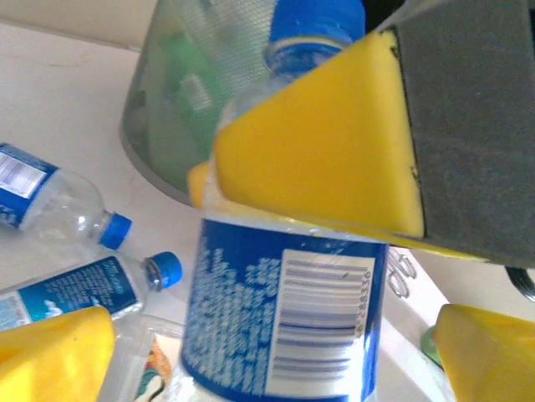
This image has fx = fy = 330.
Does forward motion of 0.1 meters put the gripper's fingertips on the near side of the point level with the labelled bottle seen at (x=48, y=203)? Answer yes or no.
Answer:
Yes
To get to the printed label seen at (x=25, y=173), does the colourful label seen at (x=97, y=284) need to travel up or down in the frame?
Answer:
Up
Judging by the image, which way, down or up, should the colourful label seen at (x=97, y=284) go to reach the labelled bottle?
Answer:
Up
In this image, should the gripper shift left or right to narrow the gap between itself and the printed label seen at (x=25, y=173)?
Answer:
Left
